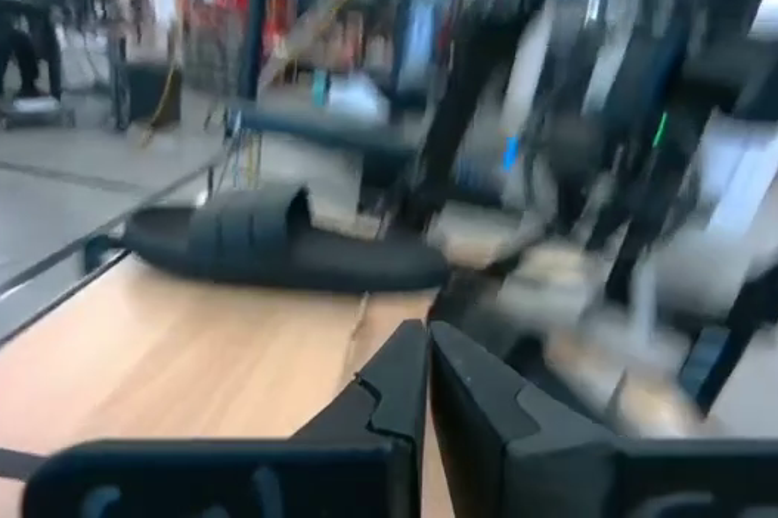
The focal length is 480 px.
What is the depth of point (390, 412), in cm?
6.4
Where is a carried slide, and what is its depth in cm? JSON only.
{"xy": [239, 239], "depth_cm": 37.1}
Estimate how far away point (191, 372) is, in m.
0.286
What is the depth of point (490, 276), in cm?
71.5
